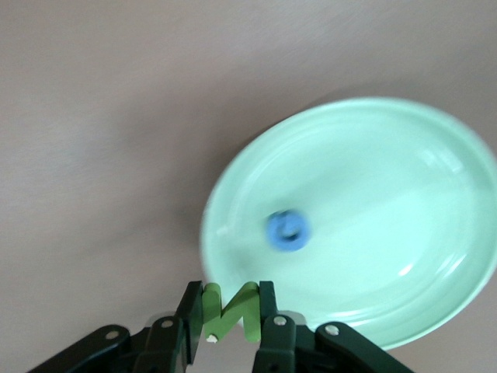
Operator: Hey, how wide's the round blue letter near (287, 231)?
A: 3.0 centimeters
B: 1.5 centimeters
C: 5.7 centimeters
Robot: A
Operator: Which of the two, the zigzag green letter near (231, 312) or the round blue letter near (287, 231), is further from the camera?
A: the zigzag green letter
B: the round blue letter
Robot: B
Operator: depth of the pale green plate near (387, 256)
A: 46.4 centimeters
B: 192.3 centimeters
C: 94.5 centimeters
D: 22.8 centimeters
Robot: D
